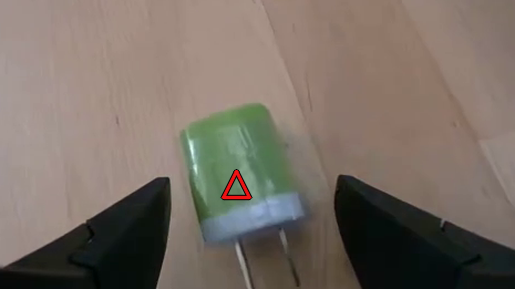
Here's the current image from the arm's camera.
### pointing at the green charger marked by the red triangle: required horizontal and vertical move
left: 0.007 metres and up: 0.010 metres

